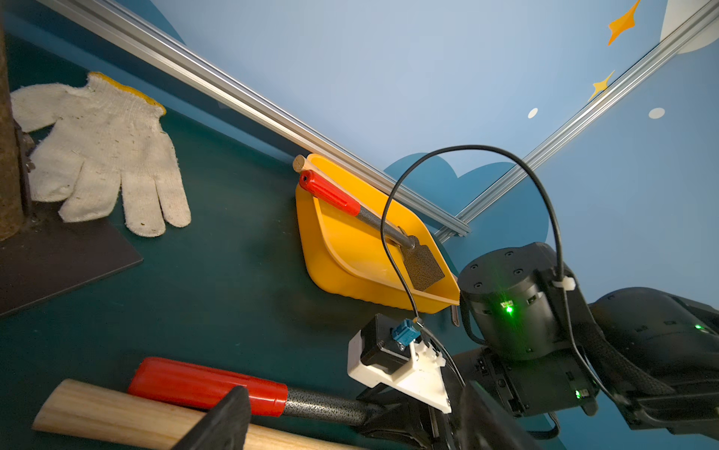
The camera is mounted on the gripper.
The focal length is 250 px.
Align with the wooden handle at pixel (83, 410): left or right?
left
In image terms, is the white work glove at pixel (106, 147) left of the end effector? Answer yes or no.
yes
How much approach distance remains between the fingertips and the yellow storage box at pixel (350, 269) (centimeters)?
19.7 cm
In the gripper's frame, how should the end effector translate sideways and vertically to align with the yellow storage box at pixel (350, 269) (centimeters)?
0.5 cm left and 7.5 cm down
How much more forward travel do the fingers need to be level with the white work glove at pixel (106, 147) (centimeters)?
20.6 cm
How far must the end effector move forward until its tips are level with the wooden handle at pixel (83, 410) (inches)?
1.0 in
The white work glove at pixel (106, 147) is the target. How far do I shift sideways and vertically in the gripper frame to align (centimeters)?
25.1 cm left and 5.6 cm up
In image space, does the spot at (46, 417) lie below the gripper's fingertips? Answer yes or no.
yes
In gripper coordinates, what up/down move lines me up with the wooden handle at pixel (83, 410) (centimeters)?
5.4 cm down
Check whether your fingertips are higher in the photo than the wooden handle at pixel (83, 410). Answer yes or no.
yes
